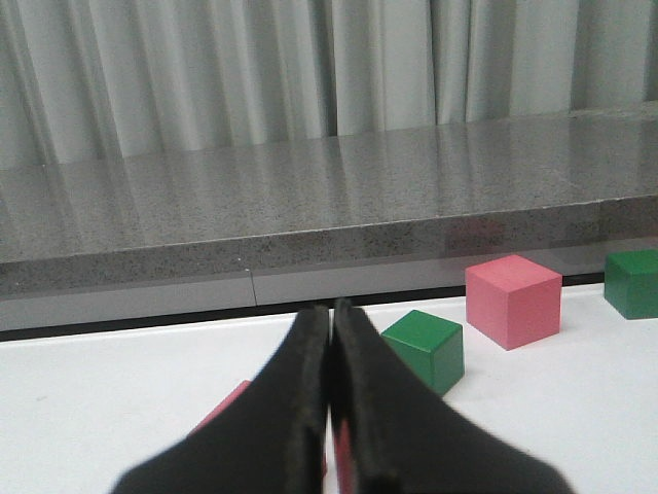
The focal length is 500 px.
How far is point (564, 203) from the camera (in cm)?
53.0
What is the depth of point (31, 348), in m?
0.570
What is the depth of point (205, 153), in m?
1.130
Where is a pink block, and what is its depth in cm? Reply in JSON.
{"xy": [512, 292], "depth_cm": 44.7}
